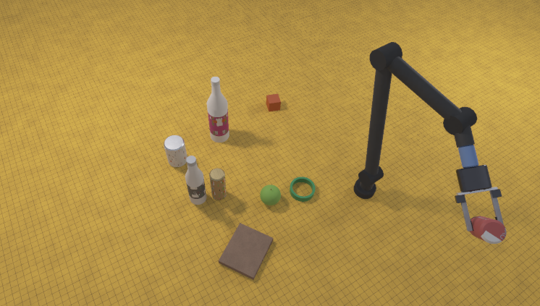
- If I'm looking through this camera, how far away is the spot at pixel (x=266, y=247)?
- ~4 feet
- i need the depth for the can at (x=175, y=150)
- ~4 feet
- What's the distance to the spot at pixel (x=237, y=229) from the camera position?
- ~4 feet
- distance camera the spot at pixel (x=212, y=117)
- ~5 feet
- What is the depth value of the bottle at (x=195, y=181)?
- ~4 feet
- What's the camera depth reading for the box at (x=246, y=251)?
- ~4 feet
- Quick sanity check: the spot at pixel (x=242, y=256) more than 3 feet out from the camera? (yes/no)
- yes
